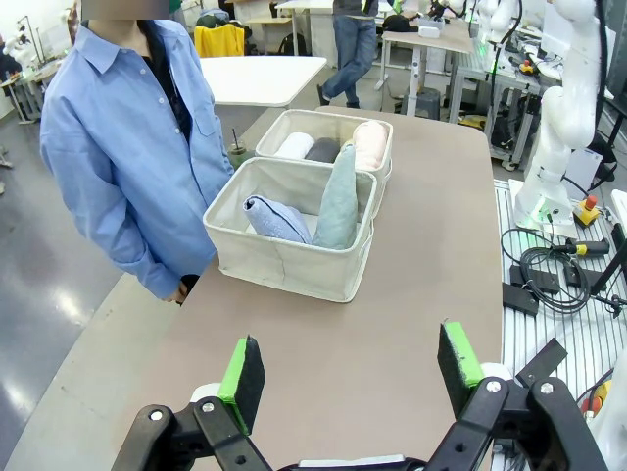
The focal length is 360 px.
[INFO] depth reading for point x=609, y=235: 87.1 cm
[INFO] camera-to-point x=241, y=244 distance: 60.7 cm
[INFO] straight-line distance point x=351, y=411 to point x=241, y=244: 33.2 cm
